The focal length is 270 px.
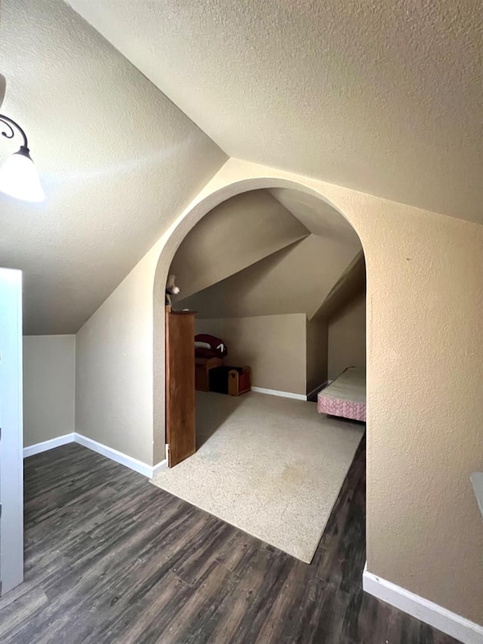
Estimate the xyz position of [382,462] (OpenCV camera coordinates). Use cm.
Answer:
(67, 67, 126)

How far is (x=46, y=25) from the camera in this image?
0.86 metres

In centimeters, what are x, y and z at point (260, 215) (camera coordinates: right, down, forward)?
(17, -95, 238)

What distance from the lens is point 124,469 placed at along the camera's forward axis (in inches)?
93.0

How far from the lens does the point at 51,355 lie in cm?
275

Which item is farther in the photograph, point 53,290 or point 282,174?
point 53,290

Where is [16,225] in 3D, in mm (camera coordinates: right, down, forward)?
(-1250, -538, 1479)

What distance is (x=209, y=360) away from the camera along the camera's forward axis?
4.76 metres

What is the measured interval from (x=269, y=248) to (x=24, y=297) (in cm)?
227

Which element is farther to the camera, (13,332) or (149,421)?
(149,421)

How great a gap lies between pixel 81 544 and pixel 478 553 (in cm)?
203

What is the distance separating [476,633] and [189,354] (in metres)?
2.25

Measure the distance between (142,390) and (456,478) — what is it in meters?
2.09

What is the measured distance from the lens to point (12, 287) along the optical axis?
132 cm

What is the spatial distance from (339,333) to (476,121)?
505 cm

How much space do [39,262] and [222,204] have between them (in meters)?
1.36

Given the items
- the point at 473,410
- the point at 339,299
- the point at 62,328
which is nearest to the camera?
the point at 473,410

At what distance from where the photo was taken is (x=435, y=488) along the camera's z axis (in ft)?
3.81

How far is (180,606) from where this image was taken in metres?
1.25

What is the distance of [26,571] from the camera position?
1.43m

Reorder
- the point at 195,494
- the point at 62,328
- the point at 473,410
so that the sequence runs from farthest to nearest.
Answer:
the point at 62,328 → the point at 195,494 → the point at 473,410

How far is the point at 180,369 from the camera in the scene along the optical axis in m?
2.41

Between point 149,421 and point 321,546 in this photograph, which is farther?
point 149,421
